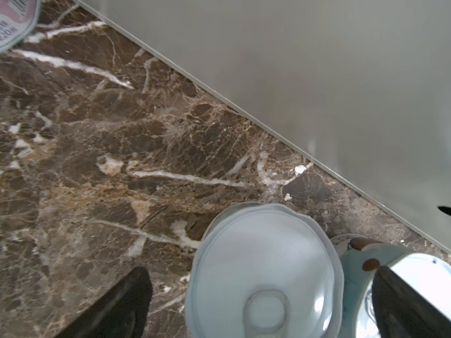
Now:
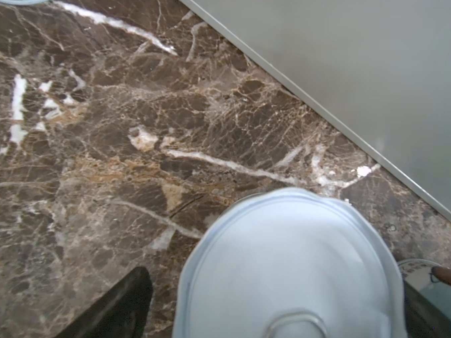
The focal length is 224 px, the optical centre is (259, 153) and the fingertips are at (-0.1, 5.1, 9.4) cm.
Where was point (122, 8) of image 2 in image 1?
[78, 50]
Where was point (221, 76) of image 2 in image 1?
[174, 103]
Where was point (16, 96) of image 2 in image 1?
out of view
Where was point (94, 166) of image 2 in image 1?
[68, 193]
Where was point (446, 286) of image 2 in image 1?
[355, 251]
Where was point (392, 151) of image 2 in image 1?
[323, 155]
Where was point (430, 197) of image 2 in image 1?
[353, 186]
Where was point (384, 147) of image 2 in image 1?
[315, 150]
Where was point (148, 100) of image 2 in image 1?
[111, 130]
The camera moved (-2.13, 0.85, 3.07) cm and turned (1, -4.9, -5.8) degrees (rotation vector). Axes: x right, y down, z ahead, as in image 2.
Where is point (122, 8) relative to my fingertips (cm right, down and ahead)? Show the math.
Match in image 1: (78, 50)
Lens distortion: small
Corrected for the turn = (78, 50) rotated by (-1, 4.9, 5.8) degrees = (119, 45)
Disparity in y = 45 - 8 = 37 px
Pixels from centre = 45 - 153 = -108 px
Depth = (focal length · move down - pixels from centre · move ahead) / disparity = (224 · 0.85 - (-108) · 3.07) / 37 = (190.4 - (-331.56)) / 37 = 521.96 / 37 = 14.1 cm
Right of the camera ≈ -8.7 cm
Down from the camera ≈ -8.6 cm
From the fingertips = (right, down, depth) - fingertips = (-8.7, -8.6, 14.1) - (-0.1, 5.1, 9.4) = (-8.6, -13.7, 4.7) cm
Between the fingers? no
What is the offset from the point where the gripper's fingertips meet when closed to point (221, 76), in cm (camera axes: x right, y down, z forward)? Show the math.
Match in image 1: (174, 103)
Lens distortion: small
Corrected for the turn = (174, 103) rotated by (-1, 4.9, 5.8) degrees = (201, 101)
Disparity in y = 101 - 76 = 25 px
Pixels from centre = 101 - 153 = -52 px
Depth = (focal length · move down - pixels from centre · move ahead) / disparity = (224 · 0.85 - (-52) · 3.07) / 25 = (190.4 - (-159.64)) / 25 = 350.04 / 25 = 14.0 cm
Right of the camera ≈ -2.4 cm
Down from the camera ≈ -4.5 cm
From the fingertips = (right, down, depth) - fingertips = (-2.4, -4.5, 14.0) - (-0.1, 5.1, 9.4) = (-2.3, -9.6, 4.6) cm
Between the fingers? no
